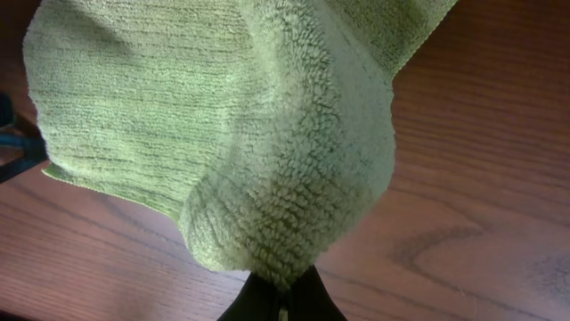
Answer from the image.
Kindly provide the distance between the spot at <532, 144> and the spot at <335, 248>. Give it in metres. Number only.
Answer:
0.140
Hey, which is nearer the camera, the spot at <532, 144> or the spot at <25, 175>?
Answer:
spot at <532, 144>
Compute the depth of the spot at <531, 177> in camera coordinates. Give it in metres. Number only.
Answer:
0.179
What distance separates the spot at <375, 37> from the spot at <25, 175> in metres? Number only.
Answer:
0.277
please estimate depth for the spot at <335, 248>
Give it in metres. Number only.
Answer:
0.211
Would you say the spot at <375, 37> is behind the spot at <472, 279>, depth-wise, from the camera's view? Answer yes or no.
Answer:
no
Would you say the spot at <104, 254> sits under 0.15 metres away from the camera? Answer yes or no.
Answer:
no
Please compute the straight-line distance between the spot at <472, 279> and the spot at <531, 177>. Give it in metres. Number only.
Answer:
0.080
